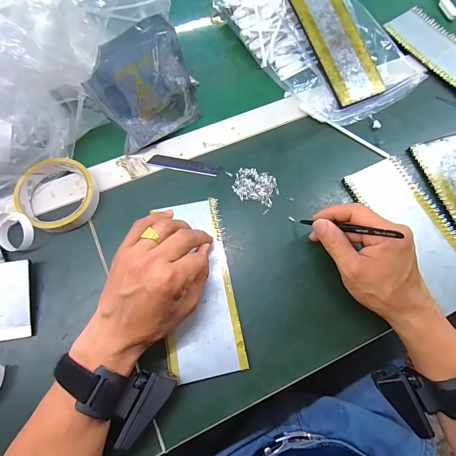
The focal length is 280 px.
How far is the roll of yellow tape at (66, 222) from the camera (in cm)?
34.7
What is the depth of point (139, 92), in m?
0.329
